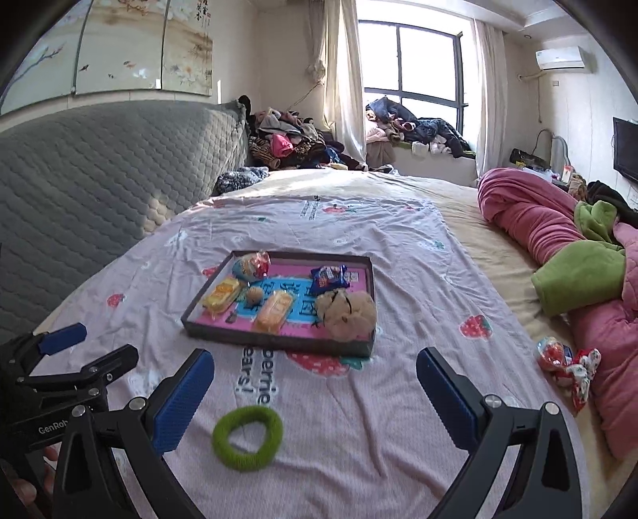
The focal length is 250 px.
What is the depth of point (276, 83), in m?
2.055
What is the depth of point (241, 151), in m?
1.497
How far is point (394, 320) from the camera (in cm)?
38.0
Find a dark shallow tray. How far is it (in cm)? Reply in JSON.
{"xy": [274, 343], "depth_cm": 33.8}
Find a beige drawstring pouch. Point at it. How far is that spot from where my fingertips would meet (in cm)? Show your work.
Where the fingertips would meet: at (318, 346), depth ≈ 12.9 cm
Beige drawstring pouch: at (347, 310), depth ≈ 32.0 cm
Ahead = object depth - fingertip depth = 32.0 - 12.9 = 19.1 cm
Right of the fingertips ≈ 4.0 cm
Down from the fingertips ≈ 0.5 cm
Distance = sqrt(ahead^2 + right^2 + down^2) = sqrt(19.1^2 + 4.0^2 + 0.5^2) = 19.5 cm
